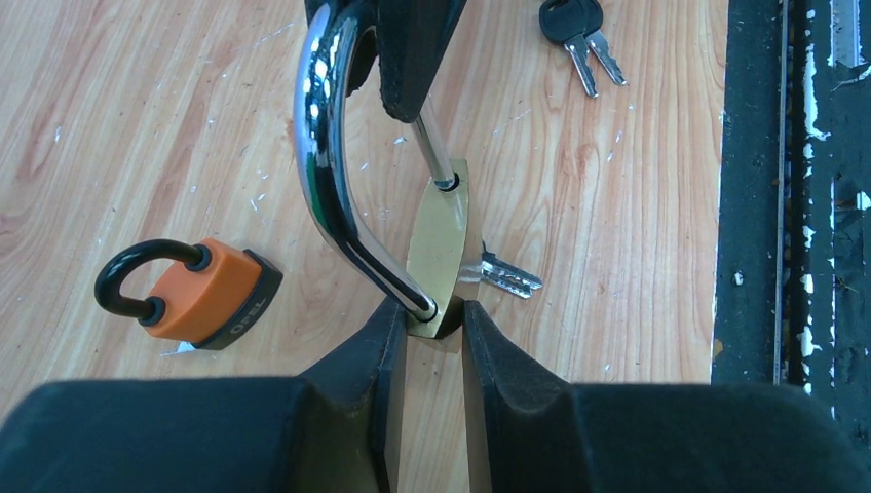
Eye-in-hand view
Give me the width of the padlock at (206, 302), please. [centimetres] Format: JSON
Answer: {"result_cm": 4.0}
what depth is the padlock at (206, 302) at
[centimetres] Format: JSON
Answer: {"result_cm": 17.1}
